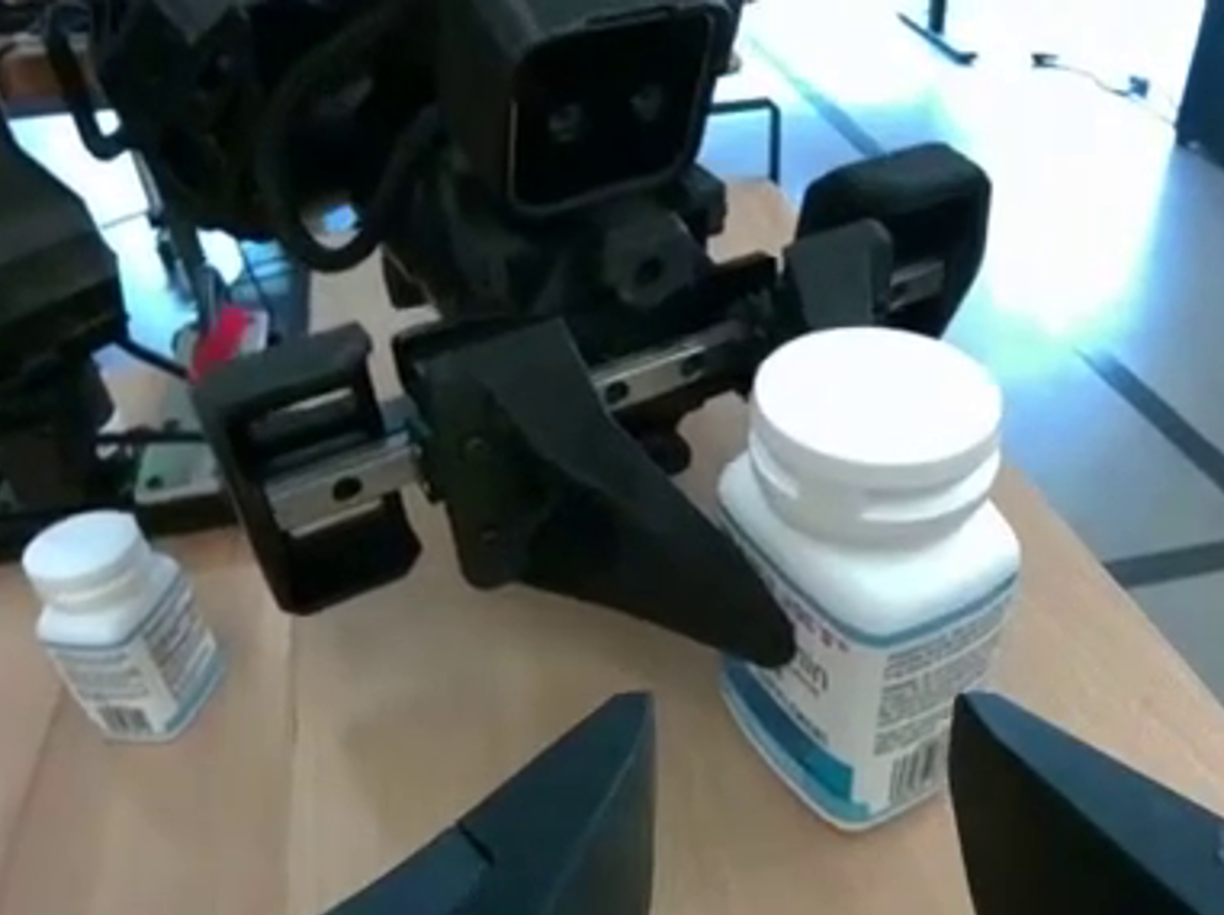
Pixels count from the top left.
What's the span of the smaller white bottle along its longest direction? 9.1 cm
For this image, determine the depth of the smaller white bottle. 37.8 cm
